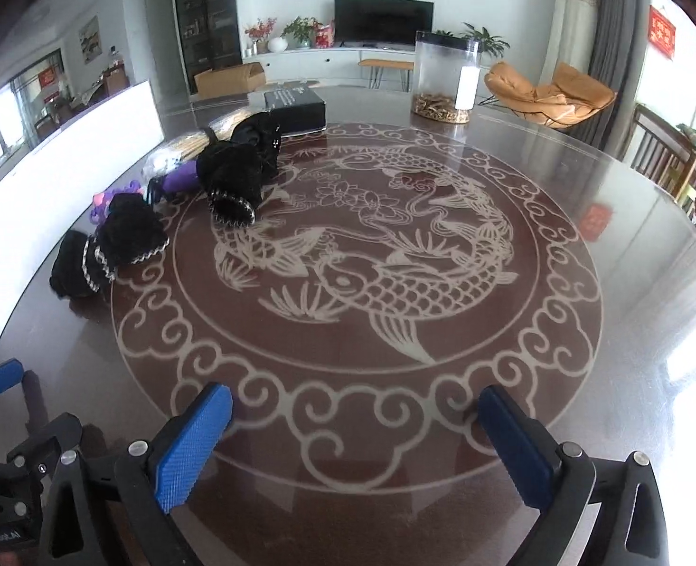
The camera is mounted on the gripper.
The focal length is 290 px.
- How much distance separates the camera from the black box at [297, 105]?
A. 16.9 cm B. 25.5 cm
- B.
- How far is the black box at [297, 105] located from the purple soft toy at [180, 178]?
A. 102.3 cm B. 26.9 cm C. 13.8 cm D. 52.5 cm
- C.
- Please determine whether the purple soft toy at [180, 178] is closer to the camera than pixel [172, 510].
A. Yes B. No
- B.
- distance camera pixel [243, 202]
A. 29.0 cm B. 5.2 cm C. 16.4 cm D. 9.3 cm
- C.
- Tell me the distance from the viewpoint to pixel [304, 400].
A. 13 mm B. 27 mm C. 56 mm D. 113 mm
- D.
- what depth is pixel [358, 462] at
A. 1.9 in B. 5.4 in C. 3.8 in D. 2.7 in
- C.
